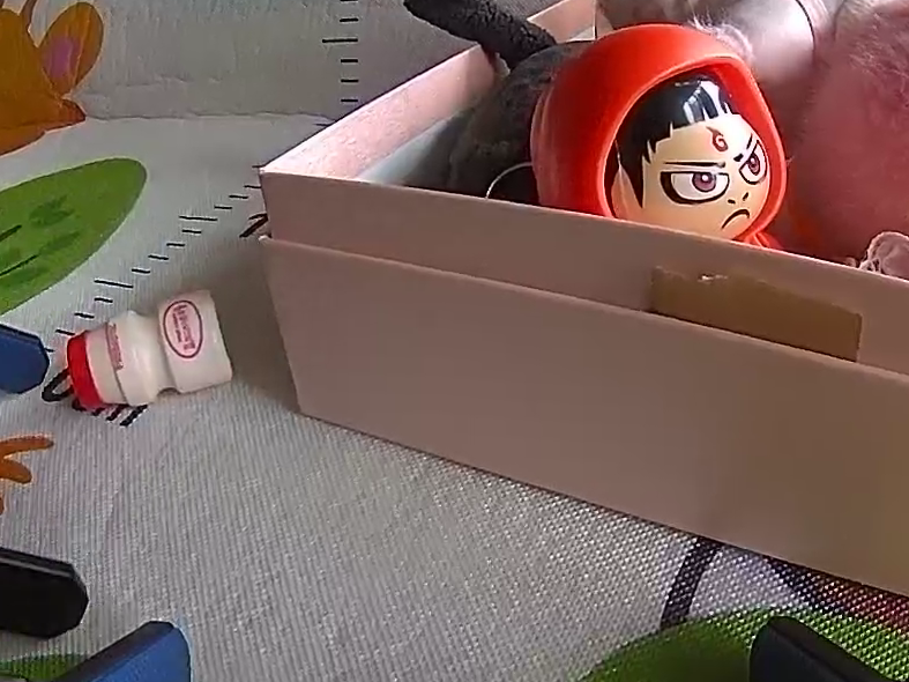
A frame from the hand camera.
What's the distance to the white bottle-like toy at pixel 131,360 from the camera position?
22.2 cm
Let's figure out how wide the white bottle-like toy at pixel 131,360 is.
2.4 cm
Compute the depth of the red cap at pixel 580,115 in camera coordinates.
15.1 cm
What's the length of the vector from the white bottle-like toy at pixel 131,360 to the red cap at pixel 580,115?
13.9 cm
